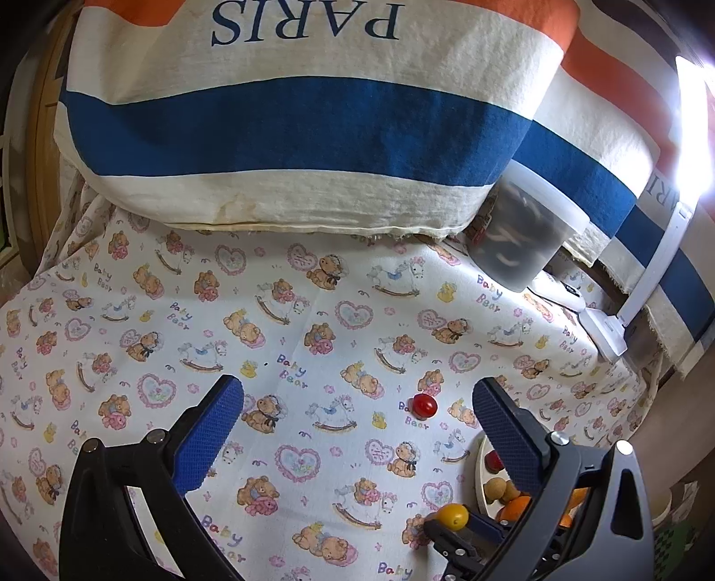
Which is at less depth: the point at 170,319 or the point at 208,458?
the point at 208,458
Which is at less depth: the point at 485,338 or the point at 191,132?
the point at 191,132
Which is at less depth: the point at 272,347 or the point at 267,200?
the point at 267,200
